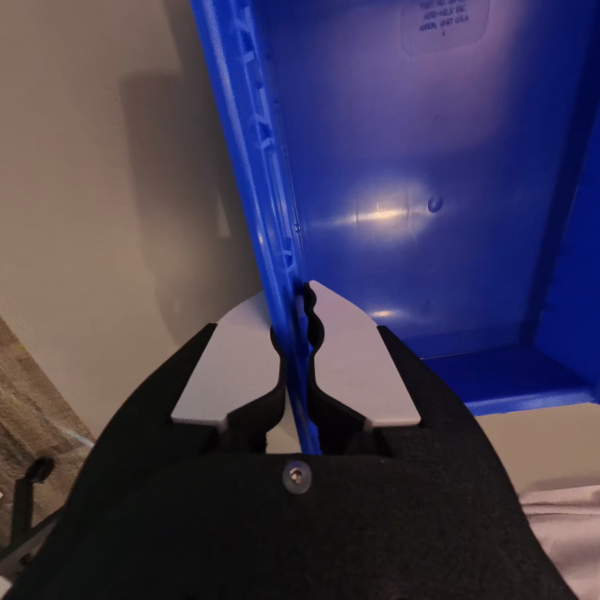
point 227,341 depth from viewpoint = 8.7 centimeters
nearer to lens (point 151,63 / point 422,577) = point 422,577
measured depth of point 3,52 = 13.4 centimeters
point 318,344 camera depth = 9.5 centimeters
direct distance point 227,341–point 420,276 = 16.0 centimeters
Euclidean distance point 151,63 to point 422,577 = 22.1 centimeters
